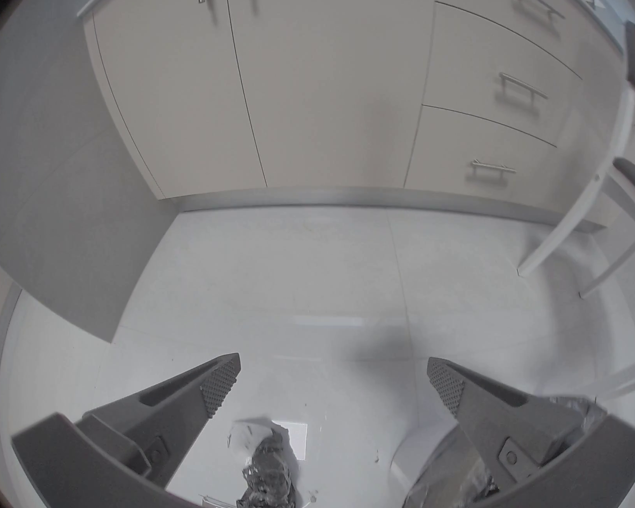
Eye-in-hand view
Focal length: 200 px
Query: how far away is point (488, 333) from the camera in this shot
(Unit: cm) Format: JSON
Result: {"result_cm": 34.8}
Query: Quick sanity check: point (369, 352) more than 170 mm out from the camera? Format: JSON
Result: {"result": true}
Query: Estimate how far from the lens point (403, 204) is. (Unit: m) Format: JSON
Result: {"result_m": 0.615}
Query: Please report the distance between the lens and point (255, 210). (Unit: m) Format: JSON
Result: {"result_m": 0.663}
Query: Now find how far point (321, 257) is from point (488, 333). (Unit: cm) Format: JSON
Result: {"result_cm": 45.3}
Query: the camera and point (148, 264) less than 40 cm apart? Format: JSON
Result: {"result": false}
